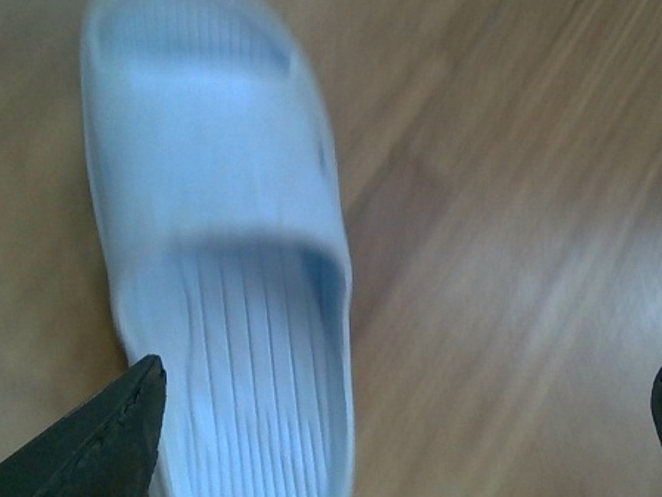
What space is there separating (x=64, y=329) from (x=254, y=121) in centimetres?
10.7

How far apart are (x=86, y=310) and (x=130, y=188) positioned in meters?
0.06

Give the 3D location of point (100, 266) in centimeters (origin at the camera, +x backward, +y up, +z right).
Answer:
(-23.5, -0.7, -9.0)

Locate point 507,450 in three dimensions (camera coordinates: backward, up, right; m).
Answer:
(-0.283, -0.099, 0.087)

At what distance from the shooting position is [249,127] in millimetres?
211

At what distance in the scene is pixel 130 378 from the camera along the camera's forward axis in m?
0.09

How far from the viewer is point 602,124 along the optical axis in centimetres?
33.4

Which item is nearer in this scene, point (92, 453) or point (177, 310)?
point (92, 453)

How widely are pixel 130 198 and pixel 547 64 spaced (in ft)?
0.81

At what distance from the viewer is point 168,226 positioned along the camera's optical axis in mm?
184

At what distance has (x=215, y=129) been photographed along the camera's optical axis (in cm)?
20.5

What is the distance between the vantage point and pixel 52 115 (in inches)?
9.31

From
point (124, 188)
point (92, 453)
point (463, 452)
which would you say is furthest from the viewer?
point (463, 452)

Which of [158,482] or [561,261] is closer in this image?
[158,482]

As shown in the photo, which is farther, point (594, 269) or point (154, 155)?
point (594, 269)

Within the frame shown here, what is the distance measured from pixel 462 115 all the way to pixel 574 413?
166 millimetres

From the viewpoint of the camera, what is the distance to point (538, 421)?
0.954 feet

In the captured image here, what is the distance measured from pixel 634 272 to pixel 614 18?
0.16 metres

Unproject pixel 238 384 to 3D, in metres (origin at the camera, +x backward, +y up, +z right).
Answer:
(-0.232, -0.053, -0.036)

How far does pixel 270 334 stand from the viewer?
240 millimetres

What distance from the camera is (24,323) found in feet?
0.73

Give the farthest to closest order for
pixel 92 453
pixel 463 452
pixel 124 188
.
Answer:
1. pixel 463 452
2. pixel 124 188
3. pixel 92 453

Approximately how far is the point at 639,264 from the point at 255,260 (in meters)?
0.23
